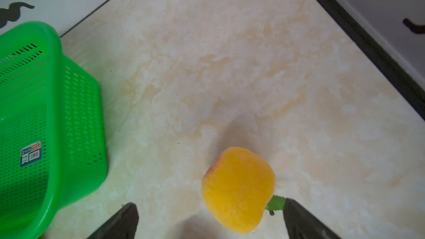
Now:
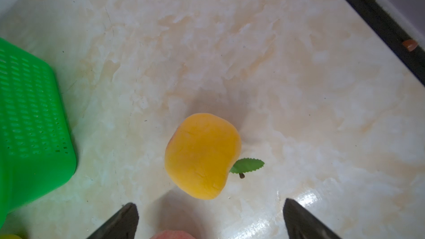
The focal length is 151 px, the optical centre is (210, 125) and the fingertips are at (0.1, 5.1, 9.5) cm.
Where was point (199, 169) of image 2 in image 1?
[240, 203]
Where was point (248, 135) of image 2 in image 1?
[276, 171]
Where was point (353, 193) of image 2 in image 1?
out of view
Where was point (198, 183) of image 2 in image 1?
[238, 217]
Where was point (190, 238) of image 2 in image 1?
out of view
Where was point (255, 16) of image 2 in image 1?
[289, 65]
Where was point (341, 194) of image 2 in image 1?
out of view
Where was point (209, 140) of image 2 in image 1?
[250, 177]
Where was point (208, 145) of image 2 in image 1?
[249, 182]
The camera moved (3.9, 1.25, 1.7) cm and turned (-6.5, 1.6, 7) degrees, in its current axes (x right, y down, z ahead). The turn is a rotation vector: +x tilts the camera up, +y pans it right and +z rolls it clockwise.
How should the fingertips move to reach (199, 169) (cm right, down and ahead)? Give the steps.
Match in image 1: (240, 203)
Lens distortion: small
Without the rotation = (240, 203) rotated by (6.5, -1.6, -7) degrees = (242, 178)
Parallax in x = 242 − 199 = 43 px
Pixels from centre = 242 − 210 = 32 px
Depth = (focal length × move right − pixels from centre × move ahead) / parallax = (151 × 3.9 − 32 × 1.7) / 43 = (588.9 − 54.4) / 43 = 534.5 / 43 = 12.4 cm
Right of the camera ≈ -1.0 cm
Down from the camera ≈ 3.4 cm
From the fingertips = (right, down, depth) − fingertips = (-1.0, 3.4, 12.4) − (0.1, 5.1, 9.5) = (-1.1, -1.7, 2.9) cm
Between the fingers? no
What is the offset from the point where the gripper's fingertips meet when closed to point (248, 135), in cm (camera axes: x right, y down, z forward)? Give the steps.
Match in image 1: (276, 171)
Lens distortion: small
Without the rotation = (276, 171) rotated by (6.5, -1.6, -7) degrees = (273, 145)
Parallax in x = 273 − 248 = 25 px
Pixels from centre = 273 − 210 = 63 px
Depth = (focal length × move right − pixels from centre × move ahead) / parallax = (151 × 3.9 − 63 × 1.7) / 25 = (588.9 − 107.1) / 25 = 481.8 / 25 = 19.3 cm
Right of the camera = (x − centre x) × depth / focal length = (248 − 210) × 19.3 / 151 = 4.9 cm
Down from the camera = (y − centre y) × depth / focal length = (135 − 125) × 19.3 / 151 = 1.3 cm
From the fingertips = (right, down, depth) − fingertips = (4.9, 1.3, 19.3) − (0.1, 5.1, 9.5) = (4.8, -3.8, 9.8) cm
Between the fingers? no
